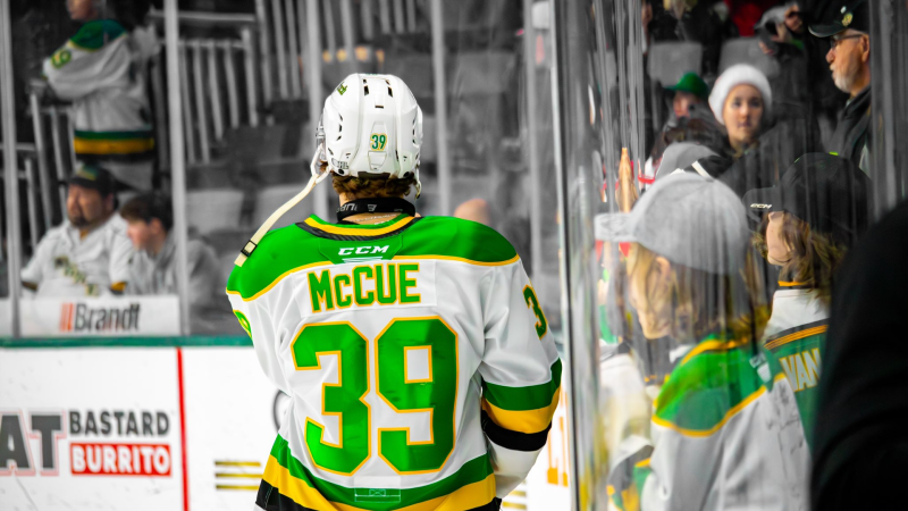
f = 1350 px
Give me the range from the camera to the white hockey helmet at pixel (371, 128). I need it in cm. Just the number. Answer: 304.5
